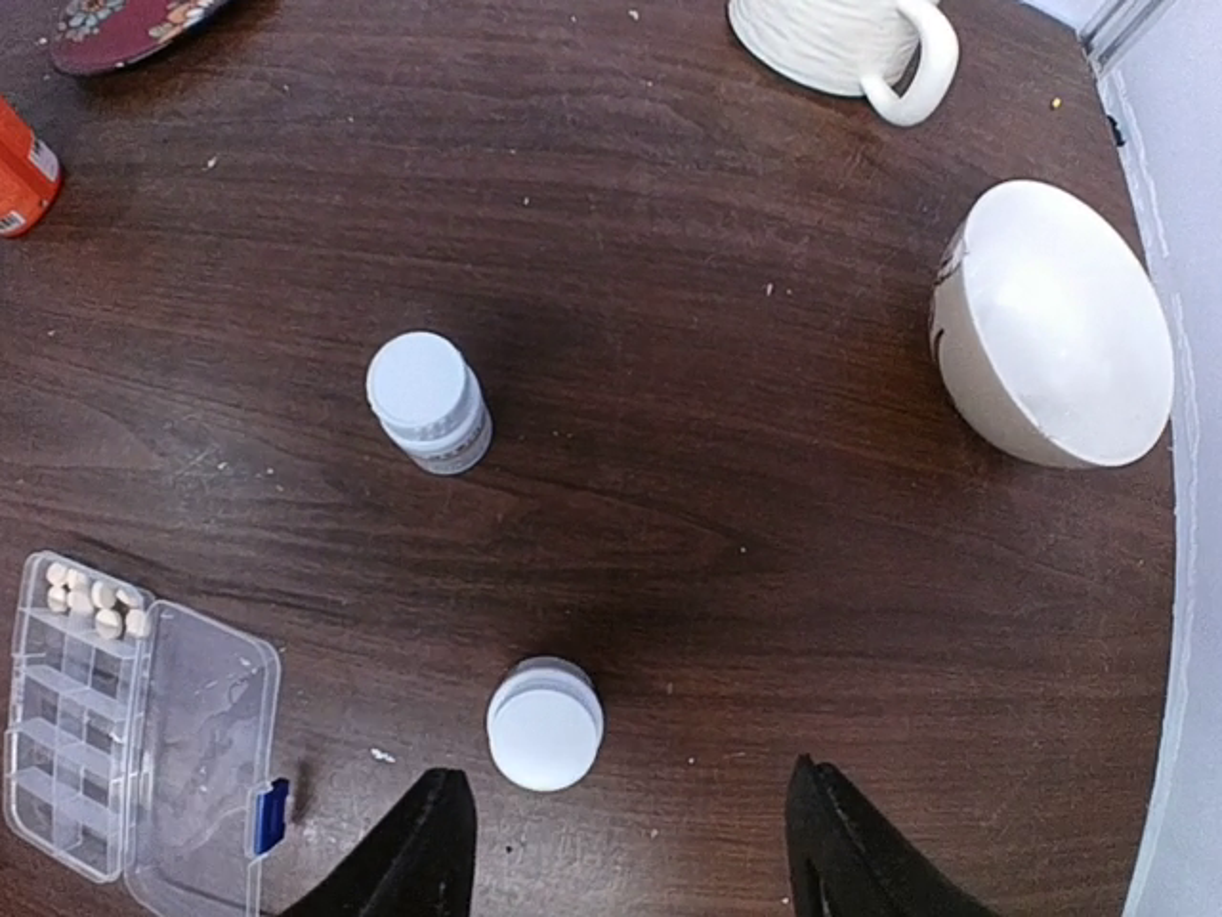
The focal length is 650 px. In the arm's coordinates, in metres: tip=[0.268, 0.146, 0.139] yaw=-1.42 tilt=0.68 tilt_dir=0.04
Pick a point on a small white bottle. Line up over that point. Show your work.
Small white bottle: at (426, 400)
Spot straight below the gripper: (606, 732)
Error right in the image ~ -0.049 m
Error up in the image ~ 0.088 m
Image right, in the arm's axes = (cos(yaw), sin(yaw)) = (cos(-1.42), sin(-1.42)) = (0.150, -0.989)
Image up, in the arm's axes = (-sin(yaw), cos(yaw)) = (0.989, 0.150)
Move = error right * image right + error up * image up = -0.049 * (0.150, -0.989) + 0.088 * (0.989, 0.150) = (0.080, 0.062) m
Target = tip + move = (0.268, 0.146) + (0.080, 0.062) = (0.348, 0.208) m
Length of the move = sqrt(0.080**2 + 0.062**2) = 0.101 m
Lined up to begin with (within 0.02 m)? 0.101 >= 0.02, so no
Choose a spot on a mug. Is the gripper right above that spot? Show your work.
Mug: at (833, 46)
Spot straight below the gripper: (606, 732)
Error right in the image ~ 0.108 m
Error up in the image ~ 0.279 m
Image right, in the arm's axes = (cos(yaw), sin(yaw)) = (cos(-1.42), sin(-1.42)) = (0.150, -0.989)
Image up, in the arm's axes = (-sin(yaw), cos(yaw)) = (0.989, 0.150)
Move = error right * image right + error up * image up = 0.108 * (0.150, -0.989) + 0.279 * (0.989, 0.150) = (0.292, -0.065) m
Target = tip + move = (0.268, 0.146) + (0.292, -0.065) = (0.560, 0.081) m
Length of the move = sqrt(0.292**2 + (-0.065)**2) = 0.299 m
Lined up (within 0.02 m)? 0.299 >= 0.02, so no
